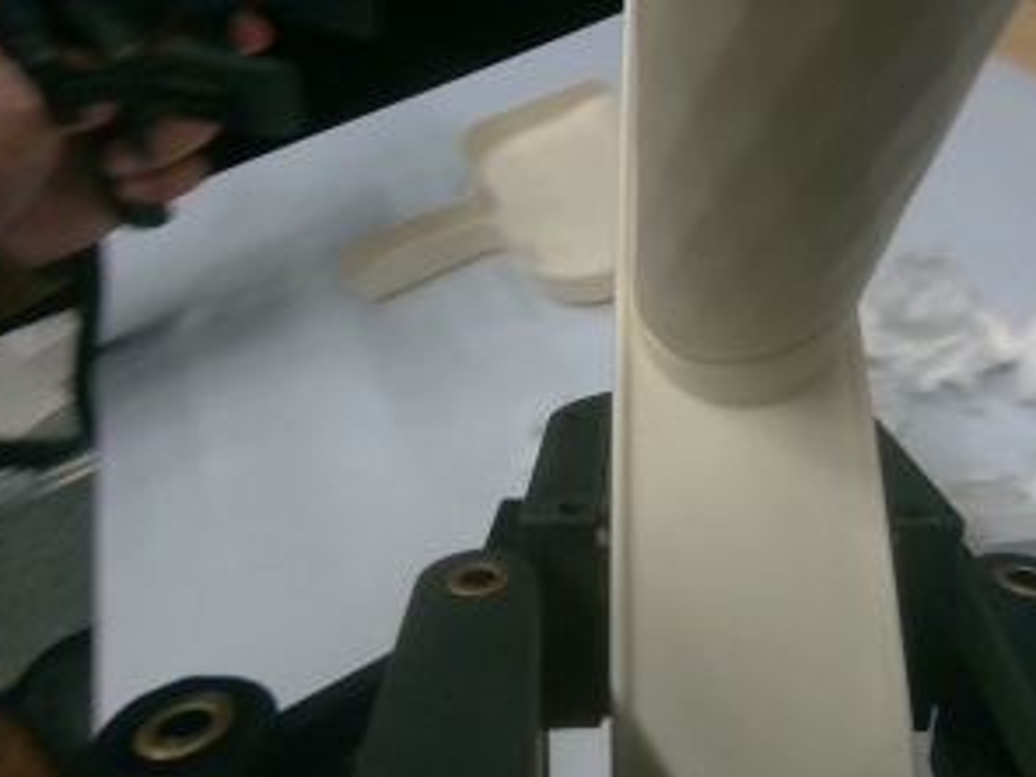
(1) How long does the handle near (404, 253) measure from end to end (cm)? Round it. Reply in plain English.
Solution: A ruler laid along the handle near (404, 253) would read about 8 centimeters.
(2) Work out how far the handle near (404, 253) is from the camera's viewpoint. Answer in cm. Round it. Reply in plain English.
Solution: From where the picture was taken, the handle near (404, 253) is about 37 centimeters away.
